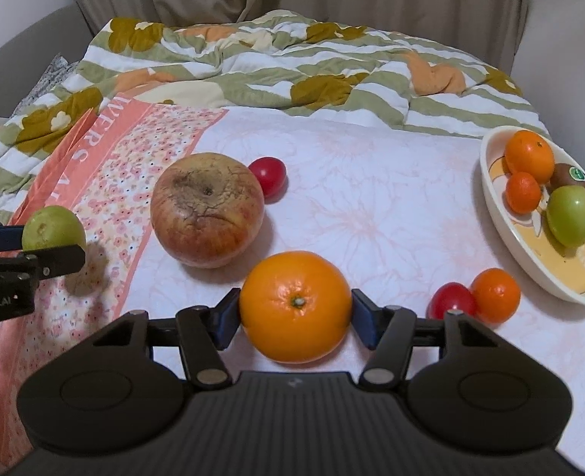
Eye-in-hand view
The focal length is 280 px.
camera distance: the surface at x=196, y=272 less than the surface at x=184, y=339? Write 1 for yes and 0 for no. 0
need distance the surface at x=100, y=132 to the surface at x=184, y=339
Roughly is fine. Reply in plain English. That's roughly 0.34 metres.
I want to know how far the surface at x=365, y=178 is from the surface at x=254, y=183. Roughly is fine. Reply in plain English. It's about 0.10 metres.
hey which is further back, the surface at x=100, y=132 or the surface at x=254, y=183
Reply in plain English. Farther: the surface at x=100, y=132
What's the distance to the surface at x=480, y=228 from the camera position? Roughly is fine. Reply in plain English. It's roughly 0.19 metres from the lens.
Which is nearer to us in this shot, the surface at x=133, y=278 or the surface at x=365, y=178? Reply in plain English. It's the surface at x=133, y=278.
